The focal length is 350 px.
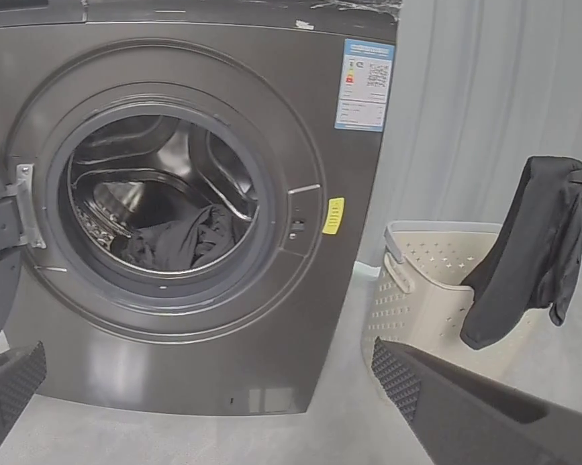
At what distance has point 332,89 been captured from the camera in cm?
40.9

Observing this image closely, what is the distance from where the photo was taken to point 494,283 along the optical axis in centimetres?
49.3

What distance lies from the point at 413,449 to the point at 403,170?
0.779 meters

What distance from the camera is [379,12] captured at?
0.365m

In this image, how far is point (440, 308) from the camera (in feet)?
2.145

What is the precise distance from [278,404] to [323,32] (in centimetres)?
67.1

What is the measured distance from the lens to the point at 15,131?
34.7 cm

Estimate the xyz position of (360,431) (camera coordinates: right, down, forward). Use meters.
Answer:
(0.163, 0.430, 0.734)

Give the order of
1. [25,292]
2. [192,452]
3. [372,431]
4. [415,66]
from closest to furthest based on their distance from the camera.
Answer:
[25,292] < [192,452] < [372,431] < [415,66]

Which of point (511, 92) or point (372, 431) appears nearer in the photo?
point (372, 431)

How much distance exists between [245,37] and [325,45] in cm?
9.6

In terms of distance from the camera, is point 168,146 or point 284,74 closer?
point 284,74

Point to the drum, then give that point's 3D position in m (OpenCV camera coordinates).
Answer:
[162,208], at (-0.290, -0.051, 0.758)

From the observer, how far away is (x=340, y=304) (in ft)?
1.922

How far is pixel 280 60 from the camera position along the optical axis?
0.378m

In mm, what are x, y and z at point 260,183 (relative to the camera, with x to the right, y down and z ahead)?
(-39, -64, 455)

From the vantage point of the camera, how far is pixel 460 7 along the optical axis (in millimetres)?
923

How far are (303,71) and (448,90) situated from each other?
0.867 meters
